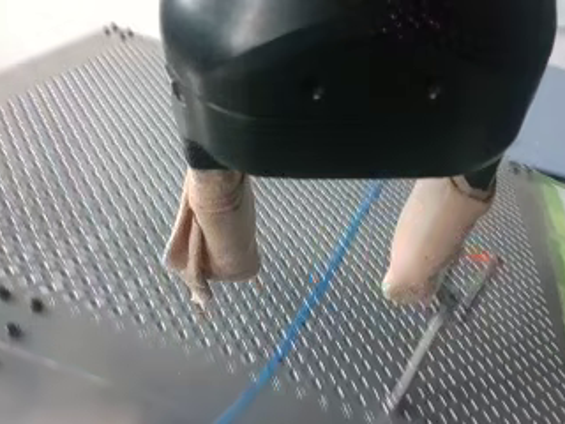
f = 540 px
Pixel <75, 89> lies at roughly 784 mm from the camera.
Pixel <301, 371> lies at roughly 457 mm from the camera.
Pixel <345, 216> lies at roughly 683 mm from the camera.
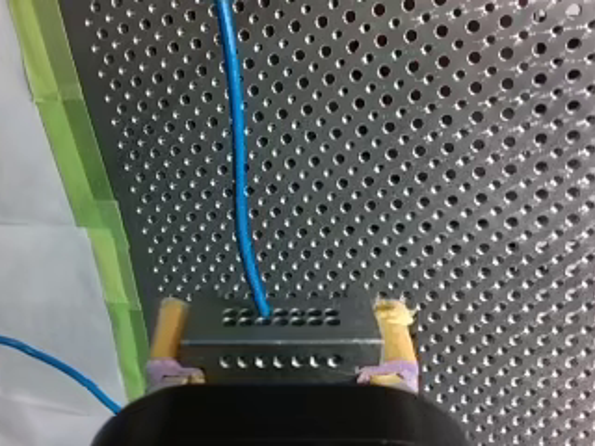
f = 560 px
Pixel <309, 134> lies at roughly 438 mm from the camera.
Pixel <331, 196> lies at roughly 449 mm from the camera.
Pixel <32, 97> lies at roughly 492 mm from the camera.
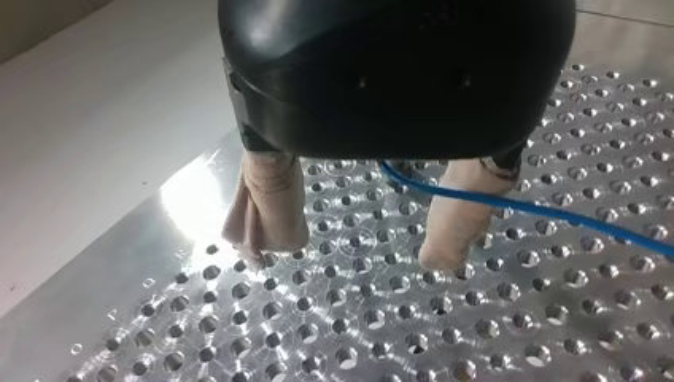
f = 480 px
Pixel <188, 131> lies at roughly 1488 mm from the camera.
Pixel <582, 18> lies at roughly 335 mm from the camera.
Pixel <92, 188> lies at roughly 1365 mm from the camera.
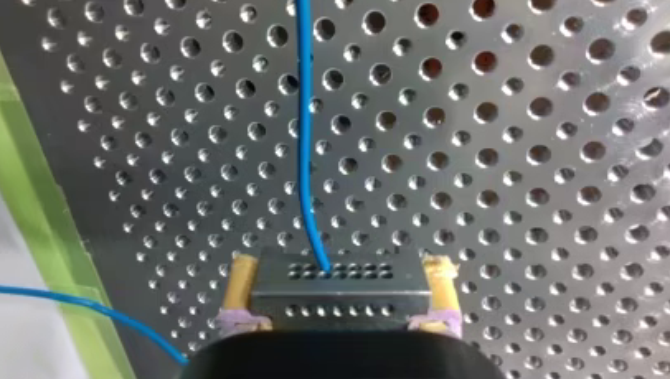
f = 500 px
Pixel <368, 106> lies at roughly 210 mm from the camera.
Pixel <291, 213> lies at roughly 246 mm from the camera.
Pixel <499, 297> lies at roughly 243 mm from the camera.
